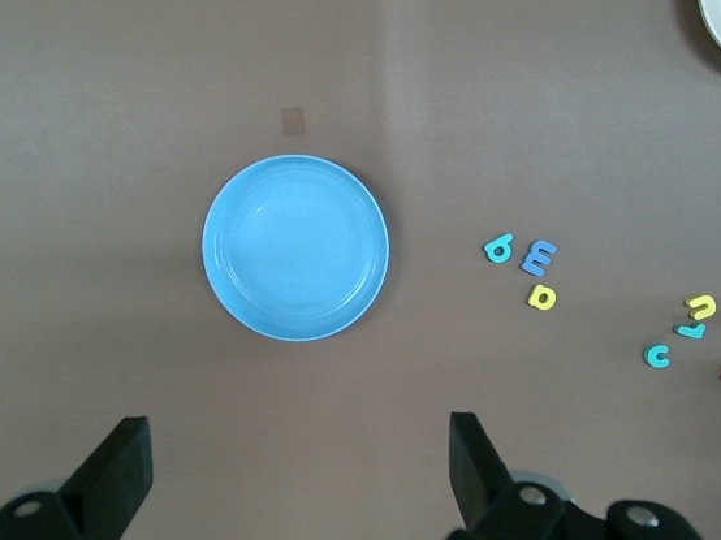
(1) Tell me the width of the blue plate located at (x=296, y=249) in the real world. I need it in metres. Use a full sentence.
Solution: Measured across, the blue plate located at (x=296, y=249) comes to 0.198 metres.
(2) i need the depth for the blue plate located at (x=296, y=249)
I need it in metres. Use a full sentence.
Solution: The camera sees the blue plate located at (x=296, y=249) at a depth of 0.549 metres.
